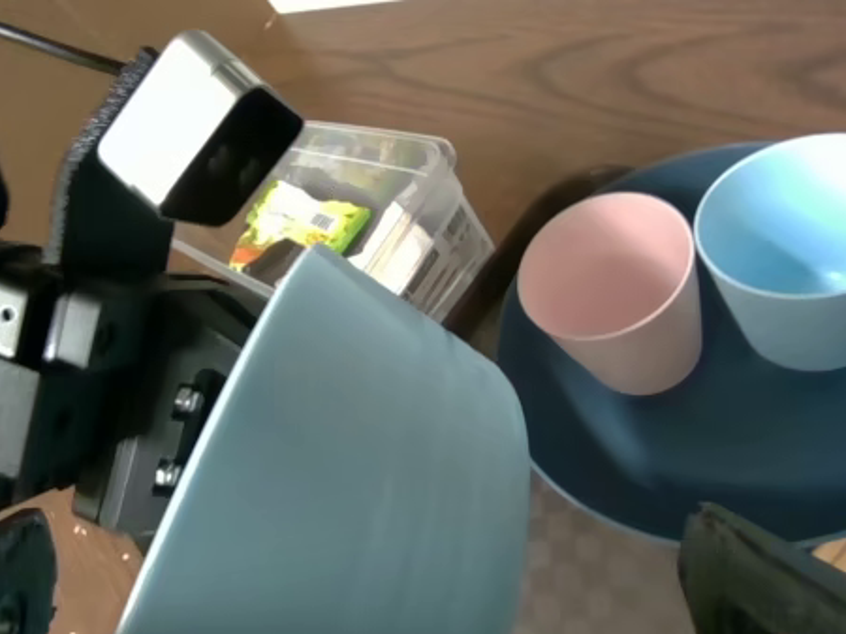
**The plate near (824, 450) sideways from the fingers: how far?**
Best guess: 19.0 cm right.

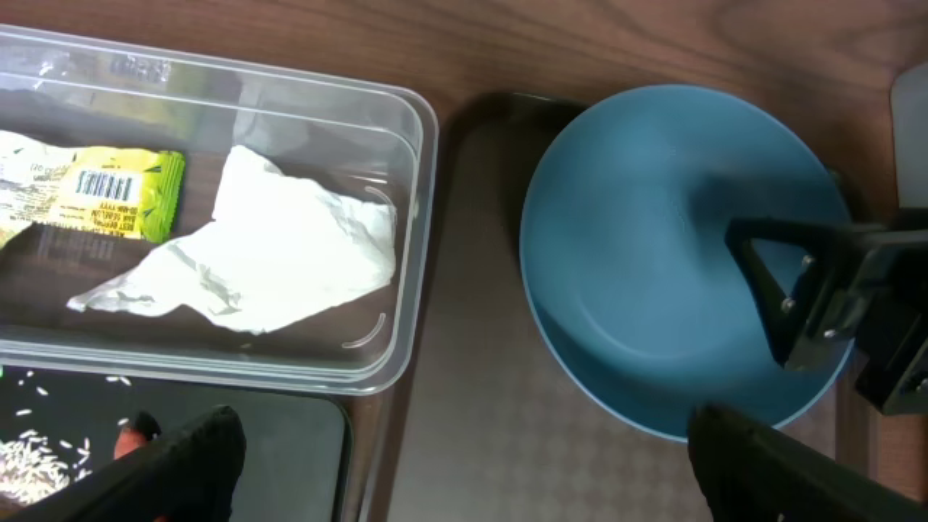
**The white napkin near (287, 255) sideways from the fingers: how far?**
Best guess: 10.1 cm left.

